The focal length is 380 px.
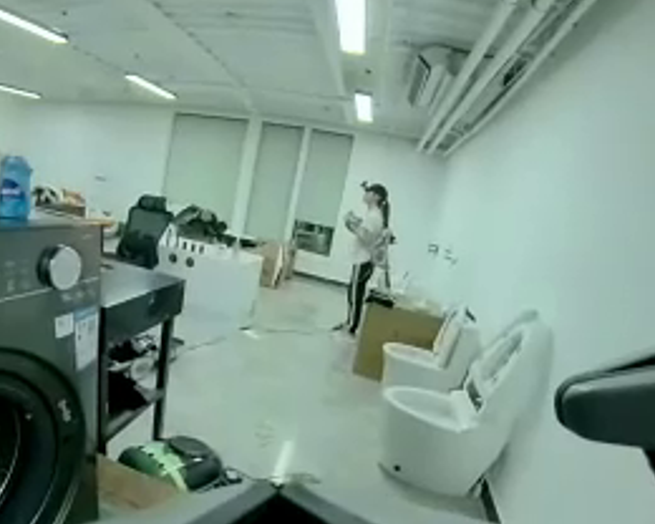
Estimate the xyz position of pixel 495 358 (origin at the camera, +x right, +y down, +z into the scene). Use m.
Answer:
(0.840, 0.468, 1.811)

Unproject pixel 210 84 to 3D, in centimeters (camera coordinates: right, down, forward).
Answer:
(-148.5, -237.7, 466.4)

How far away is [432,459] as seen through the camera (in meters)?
1.668

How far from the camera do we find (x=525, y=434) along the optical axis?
1558 mm

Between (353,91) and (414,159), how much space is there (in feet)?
3.938

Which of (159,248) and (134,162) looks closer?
(159,248)

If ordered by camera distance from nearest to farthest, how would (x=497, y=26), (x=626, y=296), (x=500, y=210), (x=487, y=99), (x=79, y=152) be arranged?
(x=626, y=296) → (x=497, y=26) → (x=500, y=210) → (x=487, y=99) → (x=79, y=152)

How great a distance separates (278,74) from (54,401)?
4510mm

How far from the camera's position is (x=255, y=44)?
356.0 cm

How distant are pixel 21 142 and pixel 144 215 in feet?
9.909

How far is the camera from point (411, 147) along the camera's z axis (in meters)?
4.893

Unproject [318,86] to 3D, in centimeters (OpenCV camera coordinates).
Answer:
(-7.1, -212.8, 445.7)

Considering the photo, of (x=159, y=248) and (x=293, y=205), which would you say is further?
(x=293, y=205)

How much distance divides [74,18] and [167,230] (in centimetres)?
242.3

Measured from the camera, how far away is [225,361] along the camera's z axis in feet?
8.534

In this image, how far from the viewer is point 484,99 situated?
3381 mm

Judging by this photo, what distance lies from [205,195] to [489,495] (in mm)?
4384

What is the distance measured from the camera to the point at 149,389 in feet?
4.600

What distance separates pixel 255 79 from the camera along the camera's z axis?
14.881 ft

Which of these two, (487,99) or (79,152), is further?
(79,152)

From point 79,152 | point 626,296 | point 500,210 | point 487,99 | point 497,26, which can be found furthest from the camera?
point 79,152

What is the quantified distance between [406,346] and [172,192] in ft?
11.768

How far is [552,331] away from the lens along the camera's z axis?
1636 millimetres
